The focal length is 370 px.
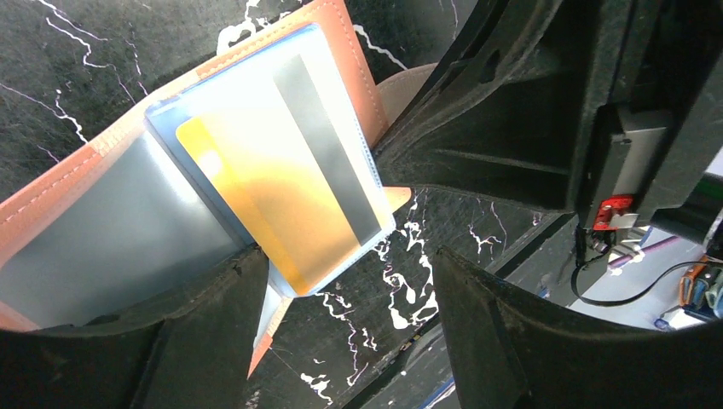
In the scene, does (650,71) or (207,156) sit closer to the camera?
(650,71)

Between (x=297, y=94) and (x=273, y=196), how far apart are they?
3.7cm

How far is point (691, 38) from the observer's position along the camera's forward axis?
7.6 cm

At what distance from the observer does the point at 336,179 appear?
14.6cm

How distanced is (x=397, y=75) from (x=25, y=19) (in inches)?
4.92

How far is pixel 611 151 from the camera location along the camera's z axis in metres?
0.092

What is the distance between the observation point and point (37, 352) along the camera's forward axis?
44 mm

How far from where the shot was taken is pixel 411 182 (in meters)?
0.157

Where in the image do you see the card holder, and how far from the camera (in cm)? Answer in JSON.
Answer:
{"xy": [111, 239], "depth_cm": 10.9}

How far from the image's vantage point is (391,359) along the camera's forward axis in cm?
25.8

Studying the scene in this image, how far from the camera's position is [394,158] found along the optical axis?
146mm

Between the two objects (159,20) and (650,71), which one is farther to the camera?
(159,20)

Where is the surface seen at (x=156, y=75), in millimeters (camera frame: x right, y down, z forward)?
(-63, -42, 116)

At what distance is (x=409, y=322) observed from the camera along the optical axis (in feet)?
0.817

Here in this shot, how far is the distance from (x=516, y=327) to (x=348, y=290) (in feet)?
0.447

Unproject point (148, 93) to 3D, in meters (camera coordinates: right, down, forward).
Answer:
(-0.066, -0.037, 0.117)

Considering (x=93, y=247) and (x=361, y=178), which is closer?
(x=93, y=247)

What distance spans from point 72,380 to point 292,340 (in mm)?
154
